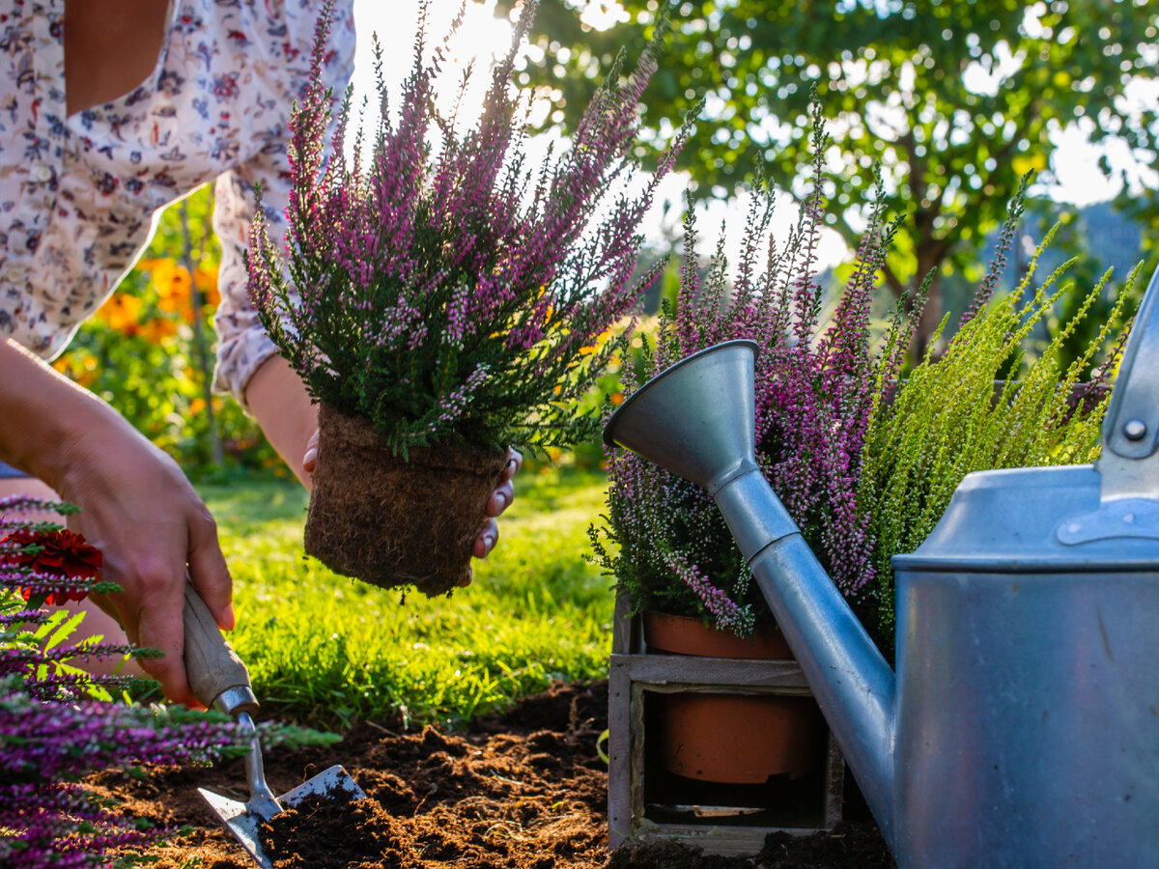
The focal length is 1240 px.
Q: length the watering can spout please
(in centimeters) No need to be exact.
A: 31 cm
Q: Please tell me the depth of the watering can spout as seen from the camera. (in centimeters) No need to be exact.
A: 73 cm
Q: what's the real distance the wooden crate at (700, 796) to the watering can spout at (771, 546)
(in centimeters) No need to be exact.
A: 26 cm
